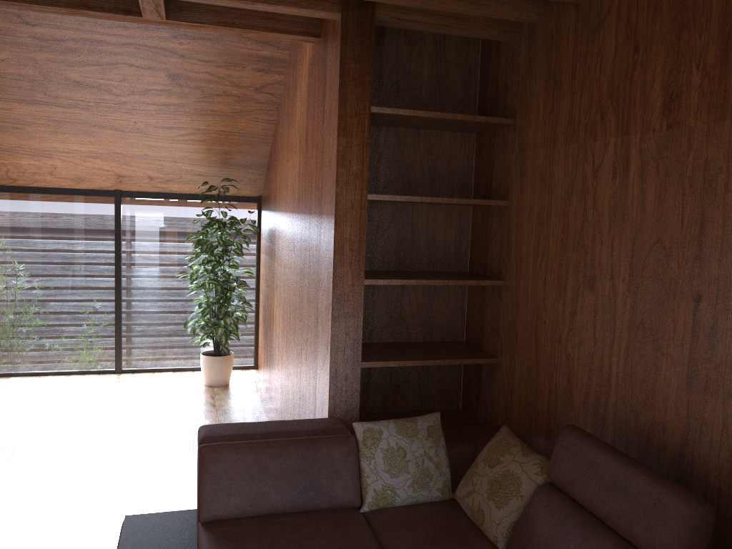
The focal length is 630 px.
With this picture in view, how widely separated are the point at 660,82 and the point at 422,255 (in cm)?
156

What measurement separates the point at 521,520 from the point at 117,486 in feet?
7.07

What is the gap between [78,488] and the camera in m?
3.23

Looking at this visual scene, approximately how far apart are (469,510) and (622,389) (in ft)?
2.38

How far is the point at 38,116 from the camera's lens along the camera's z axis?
4366 mm

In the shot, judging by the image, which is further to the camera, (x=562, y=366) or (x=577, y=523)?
(x=562, y=366)

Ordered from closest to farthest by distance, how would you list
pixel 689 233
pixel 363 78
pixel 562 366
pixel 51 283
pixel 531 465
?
pixel 689 233 < pixel 531 465 < pixel 562 366 < pixel 363 78 < pixel 51 283

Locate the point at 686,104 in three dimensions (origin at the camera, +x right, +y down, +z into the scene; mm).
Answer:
(943, -529, 1926)

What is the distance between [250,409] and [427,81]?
266 cm

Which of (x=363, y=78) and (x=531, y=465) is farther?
(x=363, y=78)

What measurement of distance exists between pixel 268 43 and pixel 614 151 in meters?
2.53

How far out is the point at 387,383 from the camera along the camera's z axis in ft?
11.0

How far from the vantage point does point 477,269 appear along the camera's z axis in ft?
10.9

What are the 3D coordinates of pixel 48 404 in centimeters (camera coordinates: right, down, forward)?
(-235, 90, 454)

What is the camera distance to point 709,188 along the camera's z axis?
72.4 inches

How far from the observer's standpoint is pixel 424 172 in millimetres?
3293

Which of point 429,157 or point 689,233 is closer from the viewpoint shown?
point 689,233

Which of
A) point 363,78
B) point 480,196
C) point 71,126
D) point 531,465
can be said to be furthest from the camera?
point 71,126

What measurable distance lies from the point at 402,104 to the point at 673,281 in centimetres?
173

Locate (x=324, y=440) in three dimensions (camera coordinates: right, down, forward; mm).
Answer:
(-208, 649, 2531)

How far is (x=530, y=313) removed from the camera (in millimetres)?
2802

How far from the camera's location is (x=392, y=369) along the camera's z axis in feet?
11.0

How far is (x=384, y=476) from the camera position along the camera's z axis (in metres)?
2.49
